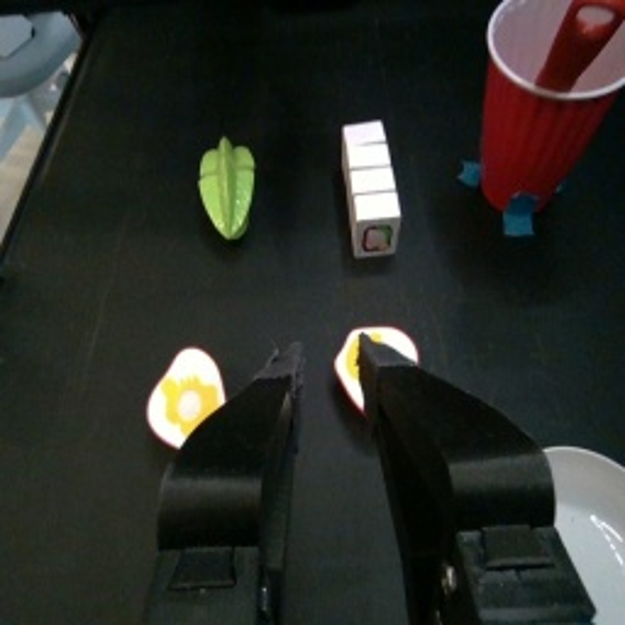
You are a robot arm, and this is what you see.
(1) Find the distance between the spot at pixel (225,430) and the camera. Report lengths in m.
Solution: The range from the camera to the spot at pixel (225,430) is 0.086 meters.
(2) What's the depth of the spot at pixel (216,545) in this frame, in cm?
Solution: Looking through the camera, the spot at pixel (216,545) is about 7.0 centimeters away.
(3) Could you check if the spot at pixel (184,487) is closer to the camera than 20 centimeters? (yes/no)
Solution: Yes
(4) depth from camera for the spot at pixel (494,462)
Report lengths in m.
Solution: In this image, the depth of the spot at pixel (494,462) is roughly 0.072 meters.
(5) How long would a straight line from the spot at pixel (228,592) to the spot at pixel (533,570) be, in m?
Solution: Taking depth into account, the spot at pixel (228,592) and the spot at pixel (533,570) are 0.053 meters apart.
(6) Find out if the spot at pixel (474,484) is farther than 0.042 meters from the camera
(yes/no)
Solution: Yes
